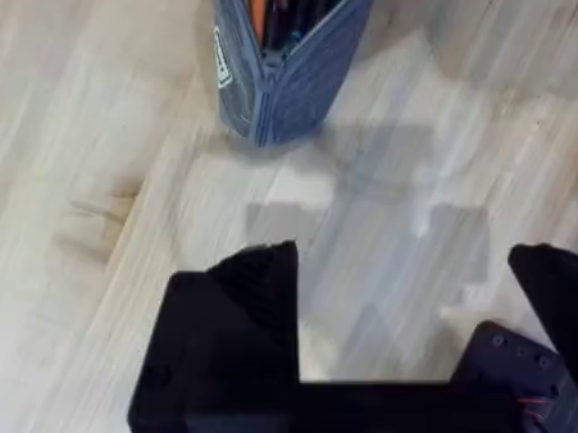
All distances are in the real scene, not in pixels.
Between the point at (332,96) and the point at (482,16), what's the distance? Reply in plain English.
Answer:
Looks like 137 mm.
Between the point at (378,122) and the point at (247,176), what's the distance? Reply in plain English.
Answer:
Looks like 109 mm.
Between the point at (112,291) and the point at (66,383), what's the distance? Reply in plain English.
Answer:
Looks like 85 mm.
